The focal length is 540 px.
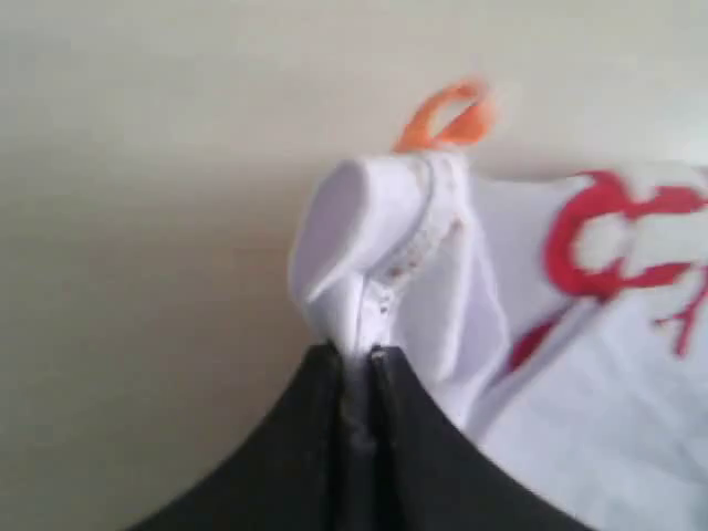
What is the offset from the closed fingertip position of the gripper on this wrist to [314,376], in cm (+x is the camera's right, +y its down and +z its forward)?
(-0.8, -0.7, -2.0)

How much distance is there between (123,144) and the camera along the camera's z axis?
0.555 feet

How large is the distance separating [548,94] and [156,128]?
0.151 meters

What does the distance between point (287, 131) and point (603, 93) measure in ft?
0.454

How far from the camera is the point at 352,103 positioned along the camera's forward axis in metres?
0.193

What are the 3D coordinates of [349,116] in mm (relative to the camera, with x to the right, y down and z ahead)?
(-1, -44, 193)

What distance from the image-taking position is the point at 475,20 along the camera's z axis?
20.7cm

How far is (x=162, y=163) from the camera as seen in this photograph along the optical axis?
173 millimetres

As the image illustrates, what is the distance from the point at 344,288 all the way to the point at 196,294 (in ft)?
0.283

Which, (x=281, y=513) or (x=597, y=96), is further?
(x=597, y=96)

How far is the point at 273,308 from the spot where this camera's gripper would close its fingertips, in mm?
76

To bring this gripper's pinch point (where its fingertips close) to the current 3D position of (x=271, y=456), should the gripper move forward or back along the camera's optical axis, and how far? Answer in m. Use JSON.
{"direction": "back", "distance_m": 0.045}

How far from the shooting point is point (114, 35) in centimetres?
16.6

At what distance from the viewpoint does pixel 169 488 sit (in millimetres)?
178

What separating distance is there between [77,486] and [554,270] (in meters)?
0.171

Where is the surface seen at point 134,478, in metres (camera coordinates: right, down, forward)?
(-0.069, 0.075, 0.175)

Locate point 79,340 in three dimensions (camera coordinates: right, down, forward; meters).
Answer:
(-0.084, 0.031, 0.170)

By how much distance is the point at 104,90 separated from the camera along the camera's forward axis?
0.546 feet

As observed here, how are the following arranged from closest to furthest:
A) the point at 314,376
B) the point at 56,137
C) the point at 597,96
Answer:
the point at 314,376 < the point at 56,137 < the point at 597,96

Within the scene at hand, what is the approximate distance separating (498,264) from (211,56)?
118mm

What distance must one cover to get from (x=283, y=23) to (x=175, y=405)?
131 mm

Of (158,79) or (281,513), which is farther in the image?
(158,79)

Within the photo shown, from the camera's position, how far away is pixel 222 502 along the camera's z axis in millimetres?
63

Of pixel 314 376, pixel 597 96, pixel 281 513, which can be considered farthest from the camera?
pixel 597 96

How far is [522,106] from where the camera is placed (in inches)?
8.58

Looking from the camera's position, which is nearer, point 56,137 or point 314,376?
point 314,376

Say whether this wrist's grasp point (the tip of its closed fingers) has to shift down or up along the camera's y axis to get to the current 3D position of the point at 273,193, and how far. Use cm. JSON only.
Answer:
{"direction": "up", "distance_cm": 4.8}
